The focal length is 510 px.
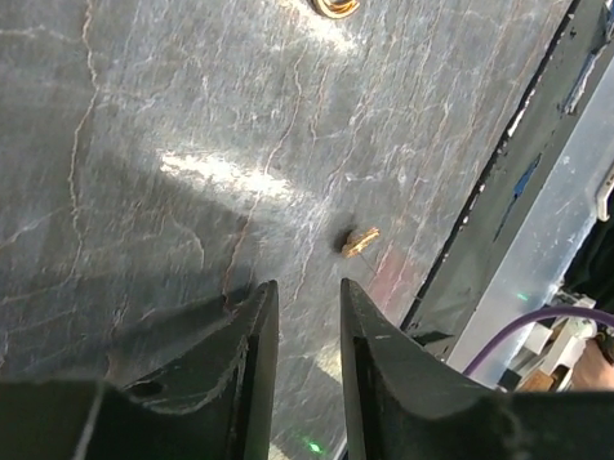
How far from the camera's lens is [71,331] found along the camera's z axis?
0.346ft

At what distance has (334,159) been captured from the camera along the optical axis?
0.150m

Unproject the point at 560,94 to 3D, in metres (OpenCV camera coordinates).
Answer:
(0.148, -0.079, 0.291)

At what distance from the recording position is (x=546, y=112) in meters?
0.288

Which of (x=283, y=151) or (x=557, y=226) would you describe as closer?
(x=283, y=151)

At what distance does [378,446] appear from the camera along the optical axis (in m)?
0.073

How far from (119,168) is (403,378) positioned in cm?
6.4

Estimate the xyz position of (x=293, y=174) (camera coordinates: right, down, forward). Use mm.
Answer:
(-4, -15, 138)

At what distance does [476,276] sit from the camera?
0.332 metres

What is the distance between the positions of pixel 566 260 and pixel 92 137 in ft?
2.346

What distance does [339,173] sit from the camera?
6.13 inches

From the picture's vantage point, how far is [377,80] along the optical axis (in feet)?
0.486

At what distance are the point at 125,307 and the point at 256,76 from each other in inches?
2.32

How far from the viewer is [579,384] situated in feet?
3.151

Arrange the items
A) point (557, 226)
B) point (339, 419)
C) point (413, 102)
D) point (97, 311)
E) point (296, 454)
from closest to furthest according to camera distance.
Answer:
point (97, 311) → point (413, 102) → point (296, 454) → point (339, 419) → point (557, 226)

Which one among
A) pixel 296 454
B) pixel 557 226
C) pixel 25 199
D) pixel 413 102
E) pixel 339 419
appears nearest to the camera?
pixel 25 199

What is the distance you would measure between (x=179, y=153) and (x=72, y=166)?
2.3 centimetres

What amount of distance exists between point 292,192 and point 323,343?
8.6 cm

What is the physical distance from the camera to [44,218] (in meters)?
0.089

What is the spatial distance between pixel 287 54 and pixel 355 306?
0.198 feet

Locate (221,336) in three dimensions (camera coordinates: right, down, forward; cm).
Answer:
(-1.7, 2.1, 10.0)

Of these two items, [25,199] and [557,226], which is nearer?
[25,199]

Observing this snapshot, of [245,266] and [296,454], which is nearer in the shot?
[245,266]
